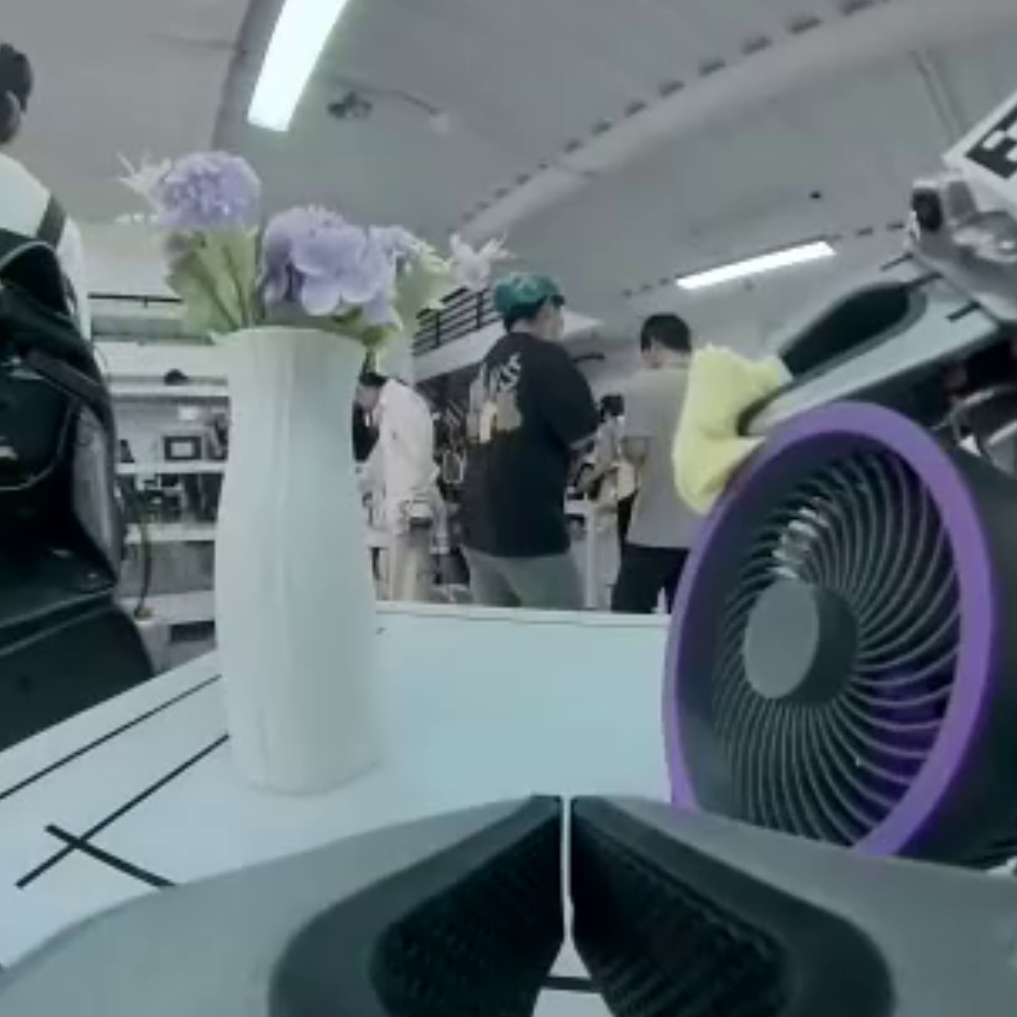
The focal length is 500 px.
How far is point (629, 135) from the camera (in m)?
2.230
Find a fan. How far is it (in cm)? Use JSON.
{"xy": [894, 652], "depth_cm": 13.0}
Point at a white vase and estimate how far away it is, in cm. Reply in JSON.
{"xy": [290, 562], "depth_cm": 23.2}
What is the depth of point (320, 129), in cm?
215.2
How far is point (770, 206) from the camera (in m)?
2.973
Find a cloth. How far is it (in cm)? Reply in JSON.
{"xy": [531, 407], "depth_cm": 136.5}
